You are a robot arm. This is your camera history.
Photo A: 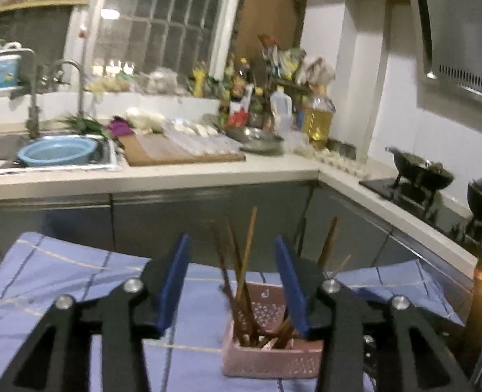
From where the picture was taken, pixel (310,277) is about 9.2 cm away.
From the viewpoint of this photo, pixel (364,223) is 77.6 cm away.
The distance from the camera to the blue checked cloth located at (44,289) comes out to 28.8 cm.
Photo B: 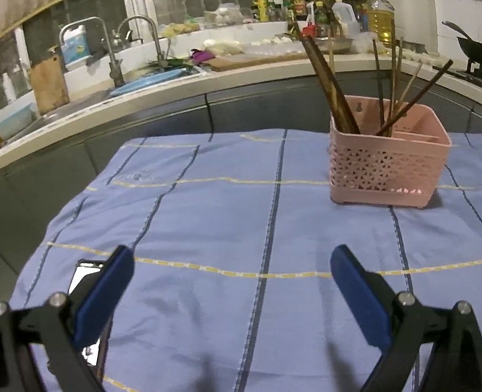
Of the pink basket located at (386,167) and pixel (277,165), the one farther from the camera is pixel (277,165).
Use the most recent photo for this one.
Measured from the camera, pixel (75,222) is 32.6 cm away.
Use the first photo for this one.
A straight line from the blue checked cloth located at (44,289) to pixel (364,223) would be 91.6 cm long.
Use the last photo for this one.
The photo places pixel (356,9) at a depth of 84.3 cm.
